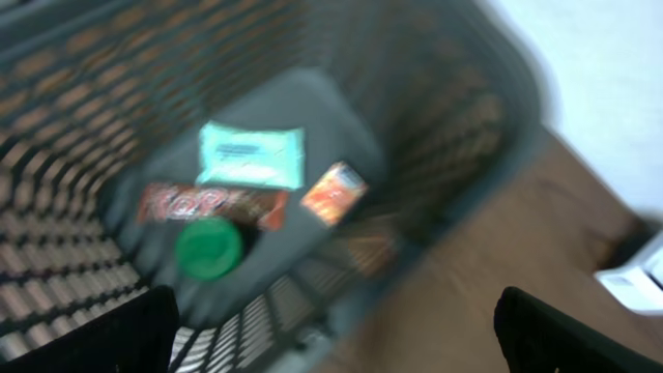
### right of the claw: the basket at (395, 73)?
yes

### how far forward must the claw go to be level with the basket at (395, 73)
32.7 centimeters more.

